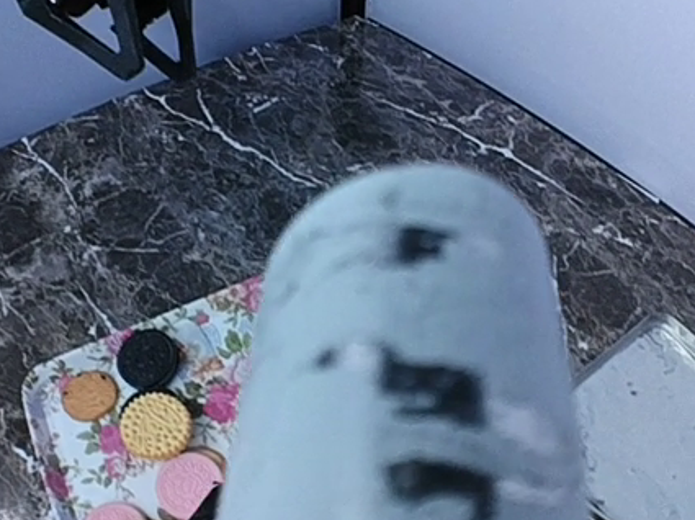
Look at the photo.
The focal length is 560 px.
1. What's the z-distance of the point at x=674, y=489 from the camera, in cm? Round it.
Approx. 34 cm
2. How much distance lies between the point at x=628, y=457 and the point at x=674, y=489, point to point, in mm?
Approx. 45 mm
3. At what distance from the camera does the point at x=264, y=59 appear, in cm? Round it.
Approx. 69 cm
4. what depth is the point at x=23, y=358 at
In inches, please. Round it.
Approx. 15 in
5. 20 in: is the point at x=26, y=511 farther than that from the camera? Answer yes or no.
No
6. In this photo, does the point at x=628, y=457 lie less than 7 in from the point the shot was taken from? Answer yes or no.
No
